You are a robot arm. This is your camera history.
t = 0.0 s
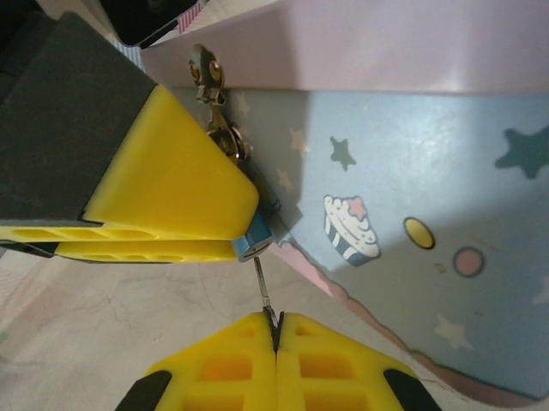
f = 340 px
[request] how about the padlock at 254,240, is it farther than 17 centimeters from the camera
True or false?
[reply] false
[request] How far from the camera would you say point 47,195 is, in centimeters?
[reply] ~7.1 centimeters
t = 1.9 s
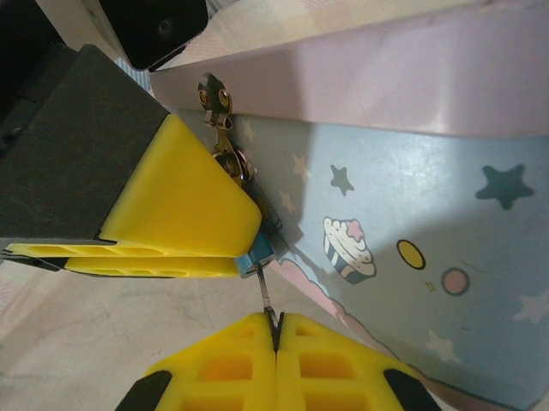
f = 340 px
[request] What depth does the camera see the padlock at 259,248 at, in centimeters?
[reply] ~10.2 centimeters
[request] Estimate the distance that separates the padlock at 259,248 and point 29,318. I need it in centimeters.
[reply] ~42.0 centimeters
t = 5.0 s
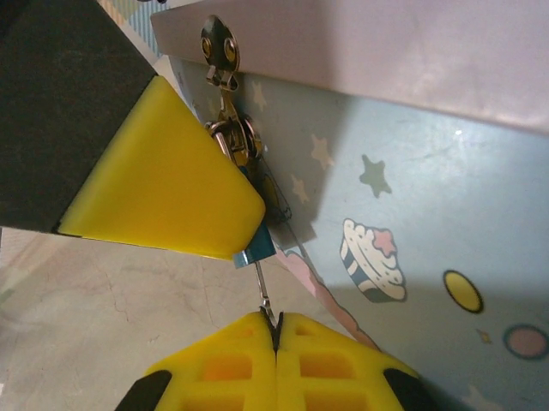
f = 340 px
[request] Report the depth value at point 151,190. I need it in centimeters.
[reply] ~6.9 centimeters
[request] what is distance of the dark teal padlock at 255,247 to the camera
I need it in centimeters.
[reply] ~9.0 centimeters
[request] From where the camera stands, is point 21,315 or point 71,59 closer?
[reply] point 71,59
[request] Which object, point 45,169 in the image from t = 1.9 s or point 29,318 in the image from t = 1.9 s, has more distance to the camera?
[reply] point 29,318 in the image from t = 1.9 s
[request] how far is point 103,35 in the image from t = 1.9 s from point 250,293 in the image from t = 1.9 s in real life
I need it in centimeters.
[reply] ~16.0 centimeters
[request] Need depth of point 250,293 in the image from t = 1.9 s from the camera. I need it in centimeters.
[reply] ~21.9 centimeters
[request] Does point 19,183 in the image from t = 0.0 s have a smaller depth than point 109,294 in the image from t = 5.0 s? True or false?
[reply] true
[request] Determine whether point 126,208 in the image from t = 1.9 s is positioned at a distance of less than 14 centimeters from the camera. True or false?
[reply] true
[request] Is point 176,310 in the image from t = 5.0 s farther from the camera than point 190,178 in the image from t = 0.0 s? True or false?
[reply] true
